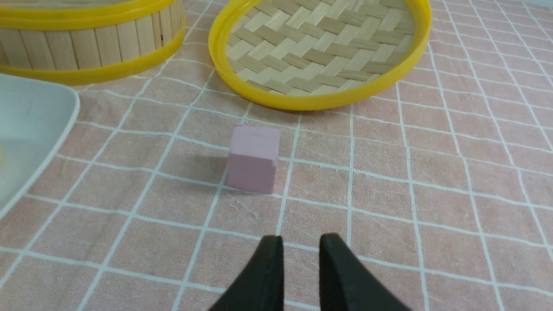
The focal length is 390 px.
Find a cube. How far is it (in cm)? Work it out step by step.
Location: (252, 162)
Edges: (248, 191), (257, 127)
Apparent size = √((257 − 248)² + (191 − 127)²) = 65 px
Actual size ≈ 4.7 cm
Distance = focal length × actual size / apparent size = 390 × 4.7 / 65 = 28.2 cm
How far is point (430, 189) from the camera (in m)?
0.308
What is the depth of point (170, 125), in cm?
32.7
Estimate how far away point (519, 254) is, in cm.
27.1
